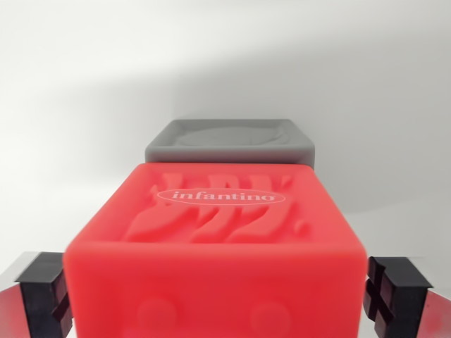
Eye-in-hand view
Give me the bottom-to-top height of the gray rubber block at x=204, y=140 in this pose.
5.2 centimeters
